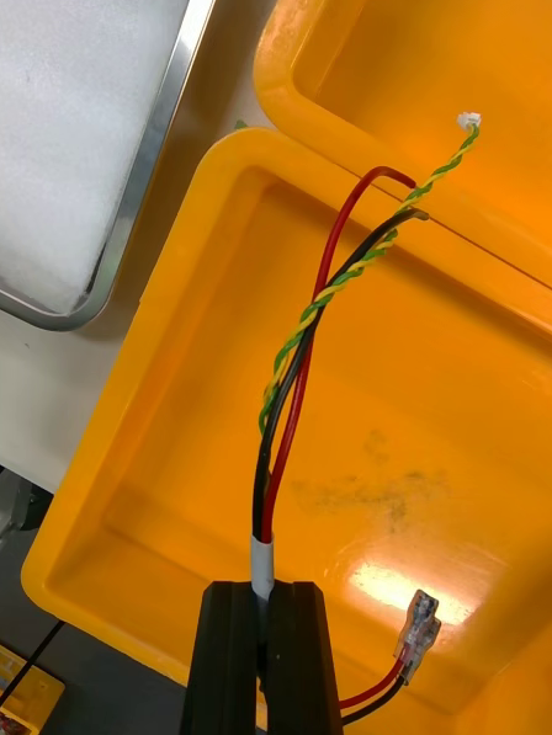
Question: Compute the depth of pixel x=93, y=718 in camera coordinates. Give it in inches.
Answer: Somewhere near 61.3 inches.

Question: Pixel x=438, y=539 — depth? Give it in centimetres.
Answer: Roughly 31.7 centimetres.

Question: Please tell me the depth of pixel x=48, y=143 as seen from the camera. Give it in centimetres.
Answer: It's roughly 26.0 centimetres from the lens.

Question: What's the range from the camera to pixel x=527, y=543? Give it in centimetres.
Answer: It's roughly 31.1 centimetres from the lens.

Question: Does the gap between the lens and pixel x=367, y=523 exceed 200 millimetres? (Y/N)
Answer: Y

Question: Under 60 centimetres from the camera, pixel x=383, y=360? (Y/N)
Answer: Y

